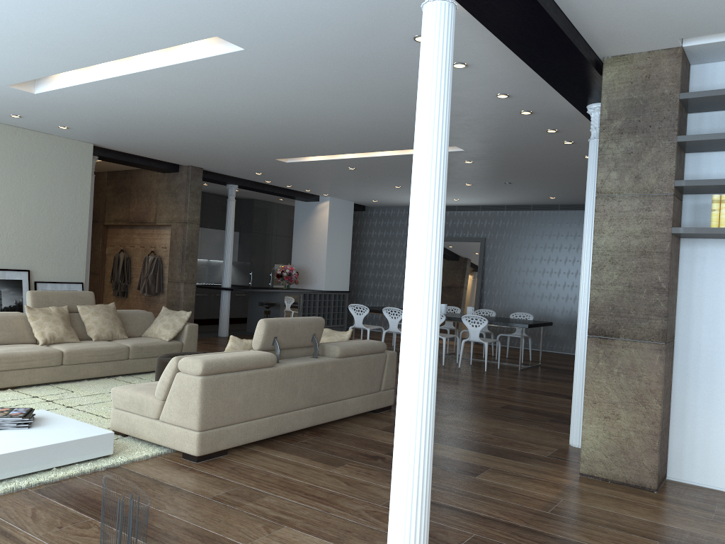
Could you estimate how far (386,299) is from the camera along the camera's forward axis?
15.0m

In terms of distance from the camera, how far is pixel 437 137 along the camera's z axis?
112 inches

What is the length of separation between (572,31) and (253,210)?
11743 millimetres

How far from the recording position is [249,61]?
16.5ft

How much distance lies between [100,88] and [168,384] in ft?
10.9

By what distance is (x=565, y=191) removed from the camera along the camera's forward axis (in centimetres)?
1097

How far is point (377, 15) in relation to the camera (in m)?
4.00

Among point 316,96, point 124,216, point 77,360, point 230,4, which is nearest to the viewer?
point 230,4

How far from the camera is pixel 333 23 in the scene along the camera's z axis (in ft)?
13.7

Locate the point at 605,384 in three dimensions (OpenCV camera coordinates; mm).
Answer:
(1706, 787, 4405)

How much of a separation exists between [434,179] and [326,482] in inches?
86.8

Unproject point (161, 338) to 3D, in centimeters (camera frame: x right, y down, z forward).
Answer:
(-247, 81, 773)

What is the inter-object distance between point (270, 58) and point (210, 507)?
10.9 feet

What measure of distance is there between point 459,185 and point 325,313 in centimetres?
458

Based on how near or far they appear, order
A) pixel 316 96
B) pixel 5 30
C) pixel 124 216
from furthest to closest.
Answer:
pixel 124 216 → pixel 316 96 → pixel 5 30

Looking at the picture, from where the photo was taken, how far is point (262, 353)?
15.7 ft

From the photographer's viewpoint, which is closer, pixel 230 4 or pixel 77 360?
pixel 230 4

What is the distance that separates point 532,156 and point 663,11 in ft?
14.5

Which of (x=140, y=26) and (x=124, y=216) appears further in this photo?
(x=124, y=216)

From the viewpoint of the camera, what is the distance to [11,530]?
3048 millimetres

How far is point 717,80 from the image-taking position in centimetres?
444

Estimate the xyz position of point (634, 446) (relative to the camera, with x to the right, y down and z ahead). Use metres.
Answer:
(1.86, 1.19, 4.29)
